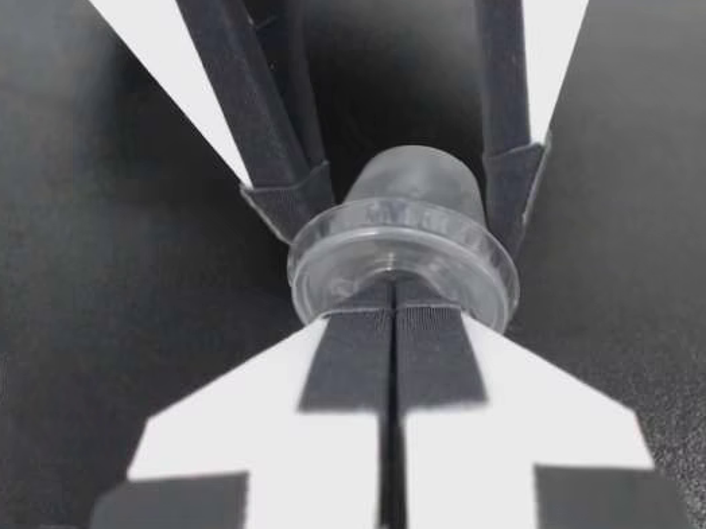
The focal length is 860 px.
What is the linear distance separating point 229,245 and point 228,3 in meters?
0.068

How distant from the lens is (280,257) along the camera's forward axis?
18.6 centimetres

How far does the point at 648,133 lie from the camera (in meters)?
0.198

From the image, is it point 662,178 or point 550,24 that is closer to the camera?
point 550,24

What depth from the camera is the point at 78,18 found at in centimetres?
20.4

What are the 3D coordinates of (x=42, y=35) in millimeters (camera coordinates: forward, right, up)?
(203, -72, 53)

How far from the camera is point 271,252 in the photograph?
186 mm

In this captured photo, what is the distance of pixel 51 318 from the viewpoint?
180 millimetres

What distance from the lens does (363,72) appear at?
0.201m

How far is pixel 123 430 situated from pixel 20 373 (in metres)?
0.024

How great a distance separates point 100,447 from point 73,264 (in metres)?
0.039

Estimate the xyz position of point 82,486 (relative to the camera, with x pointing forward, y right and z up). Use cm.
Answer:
(16.9, -5.2, -4.3)

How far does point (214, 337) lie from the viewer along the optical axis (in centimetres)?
17.9

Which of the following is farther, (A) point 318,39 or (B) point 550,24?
(A) point 318,39

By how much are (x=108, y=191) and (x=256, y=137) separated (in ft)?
0.202

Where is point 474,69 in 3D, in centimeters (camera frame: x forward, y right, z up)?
(20.2, 2.9, 4.6)

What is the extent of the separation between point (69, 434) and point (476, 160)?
104mm

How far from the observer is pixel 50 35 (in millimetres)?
203

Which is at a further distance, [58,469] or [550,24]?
[58,469]

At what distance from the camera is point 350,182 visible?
0.192 metres
